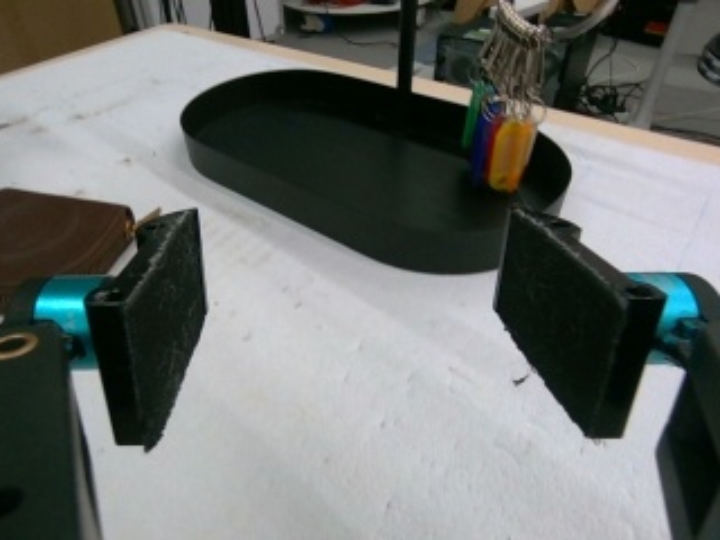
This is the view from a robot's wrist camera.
(1) What depth would a depth sensor at the camera report for the tray near (x=376, y=226)?
Solution: approx. 26.8 centimeters
(2) Tell me the distance from the camera to pixel (x=669, y=154).
Solution: approx. 38.0 centimeters
(3) Looking at this photo, is pixel (x=556, y=514) or pixel (x=709, y=280) farther from where the picture was taken?
Solution: pixel (x=709, y=280)
